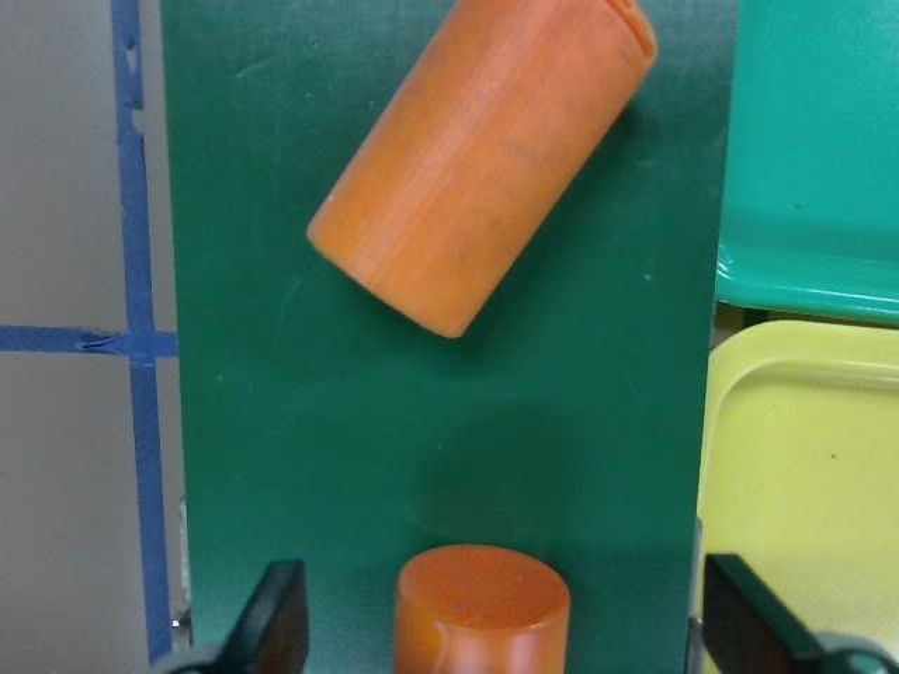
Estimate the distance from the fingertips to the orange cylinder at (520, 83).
11.3 cm
